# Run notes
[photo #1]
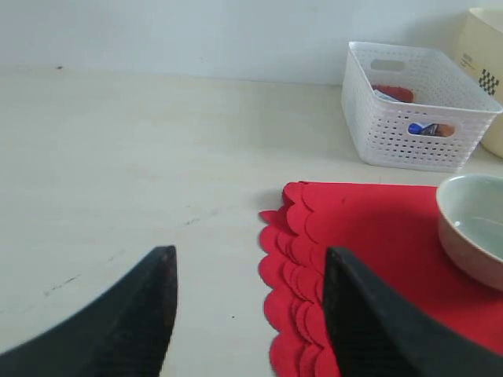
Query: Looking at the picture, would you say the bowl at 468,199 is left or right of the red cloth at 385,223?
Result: right
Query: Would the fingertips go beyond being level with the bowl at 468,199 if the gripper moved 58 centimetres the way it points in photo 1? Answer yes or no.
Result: Yes
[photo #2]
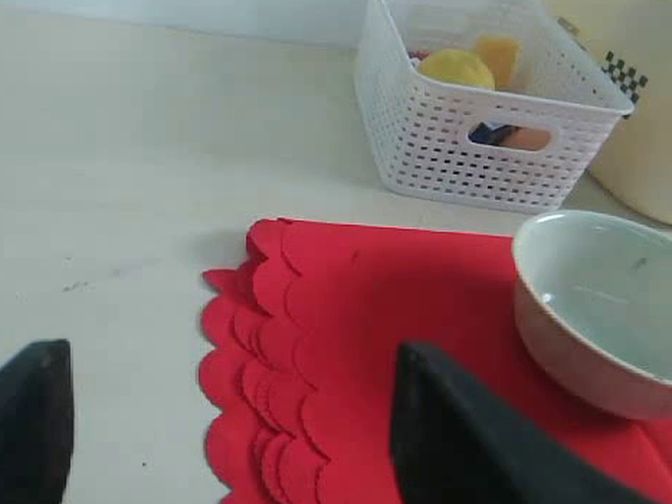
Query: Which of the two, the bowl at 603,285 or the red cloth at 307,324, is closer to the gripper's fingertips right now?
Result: red cloth
